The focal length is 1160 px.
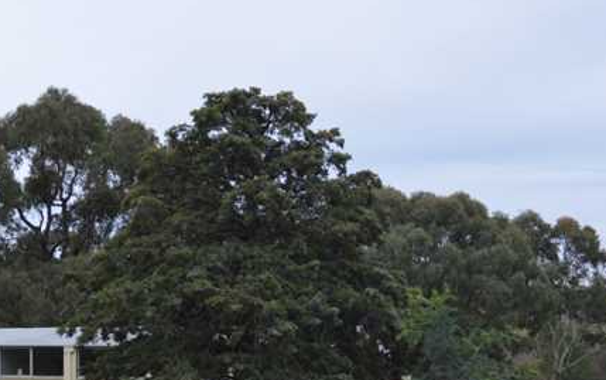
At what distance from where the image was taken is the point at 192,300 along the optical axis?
24.5 m

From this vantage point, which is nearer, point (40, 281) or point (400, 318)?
point (400, 318)

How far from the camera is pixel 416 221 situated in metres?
52.0

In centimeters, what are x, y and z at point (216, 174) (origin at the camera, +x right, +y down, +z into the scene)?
(-197, -35, 2693)

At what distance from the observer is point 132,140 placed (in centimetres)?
4486

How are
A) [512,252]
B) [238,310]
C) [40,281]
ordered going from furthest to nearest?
[512,252]
[40,281]
[238,310]

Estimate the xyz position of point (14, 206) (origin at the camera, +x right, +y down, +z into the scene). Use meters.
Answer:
(-10.79, 0.66, 44.53)

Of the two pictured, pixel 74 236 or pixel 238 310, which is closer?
pixel 238 310

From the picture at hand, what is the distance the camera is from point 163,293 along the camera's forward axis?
24.2 metres

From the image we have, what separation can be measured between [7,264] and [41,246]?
1704 mm

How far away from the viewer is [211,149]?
1040 inches

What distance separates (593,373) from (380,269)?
32.7 m

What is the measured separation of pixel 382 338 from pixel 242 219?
4119mm

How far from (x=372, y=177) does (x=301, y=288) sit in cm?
400

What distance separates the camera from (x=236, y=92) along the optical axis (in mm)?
26604

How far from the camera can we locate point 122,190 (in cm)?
4534

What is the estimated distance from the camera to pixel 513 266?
168 feet

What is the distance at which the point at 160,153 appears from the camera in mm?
27193

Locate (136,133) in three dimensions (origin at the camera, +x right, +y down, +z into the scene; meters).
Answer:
(-6.32, -2.13, 44.96)

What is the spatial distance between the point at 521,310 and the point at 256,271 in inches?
1156

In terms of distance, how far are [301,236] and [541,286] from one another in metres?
28.8

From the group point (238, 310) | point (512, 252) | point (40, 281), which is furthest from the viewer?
point (512, 252)

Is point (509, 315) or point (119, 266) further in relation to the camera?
point (509, 315)
